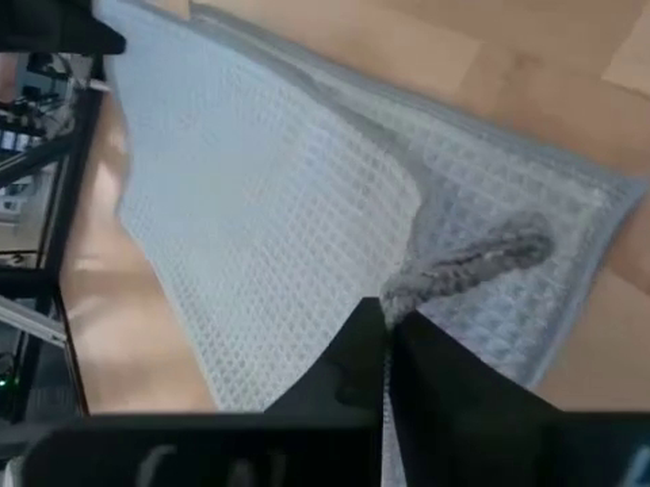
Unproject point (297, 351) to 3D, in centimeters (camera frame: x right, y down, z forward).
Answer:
(-1.4, 5.6, 23.2)

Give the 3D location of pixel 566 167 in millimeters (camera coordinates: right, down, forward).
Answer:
(79, -25, 139)

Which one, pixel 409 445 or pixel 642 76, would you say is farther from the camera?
pixel 642 76

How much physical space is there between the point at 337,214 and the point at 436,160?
5.9 centimetres

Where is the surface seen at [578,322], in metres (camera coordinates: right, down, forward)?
(0.080, 0.025, 0.133)

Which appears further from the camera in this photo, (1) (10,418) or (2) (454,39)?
(1) (10,418)

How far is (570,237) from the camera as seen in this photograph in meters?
0.135

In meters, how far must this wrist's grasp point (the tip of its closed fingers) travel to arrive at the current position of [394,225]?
0.086

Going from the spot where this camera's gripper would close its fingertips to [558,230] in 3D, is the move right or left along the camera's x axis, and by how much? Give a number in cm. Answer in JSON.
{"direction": "right", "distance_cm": 5.9}

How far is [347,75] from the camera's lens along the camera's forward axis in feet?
0.734

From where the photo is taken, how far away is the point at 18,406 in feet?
2.432

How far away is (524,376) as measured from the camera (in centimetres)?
14.2

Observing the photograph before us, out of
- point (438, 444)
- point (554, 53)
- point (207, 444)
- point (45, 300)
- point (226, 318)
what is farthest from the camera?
point (45, 300)

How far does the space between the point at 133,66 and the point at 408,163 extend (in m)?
0.354

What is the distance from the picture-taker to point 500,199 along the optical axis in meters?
0.155

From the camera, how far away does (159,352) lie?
0.371 m

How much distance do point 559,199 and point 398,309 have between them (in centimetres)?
7.9

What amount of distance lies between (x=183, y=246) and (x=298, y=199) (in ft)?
0.457

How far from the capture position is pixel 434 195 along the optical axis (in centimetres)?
17.7

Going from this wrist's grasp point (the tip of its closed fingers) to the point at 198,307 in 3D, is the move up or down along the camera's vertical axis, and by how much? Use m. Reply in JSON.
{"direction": "down", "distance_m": 0.026}

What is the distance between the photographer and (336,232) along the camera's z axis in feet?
0.712

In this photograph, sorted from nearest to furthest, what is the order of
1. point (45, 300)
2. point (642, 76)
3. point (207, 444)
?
point (207, 444), point (642, 76), point (45, 300)

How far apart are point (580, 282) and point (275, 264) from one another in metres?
0.160

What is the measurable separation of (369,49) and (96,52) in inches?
7.74

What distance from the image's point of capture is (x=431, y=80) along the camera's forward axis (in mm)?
185

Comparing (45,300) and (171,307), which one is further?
(45,300)

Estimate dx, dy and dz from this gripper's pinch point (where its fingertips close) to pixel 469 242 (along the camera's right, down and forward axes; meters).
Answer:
(0.037, -0.019, 0.052)
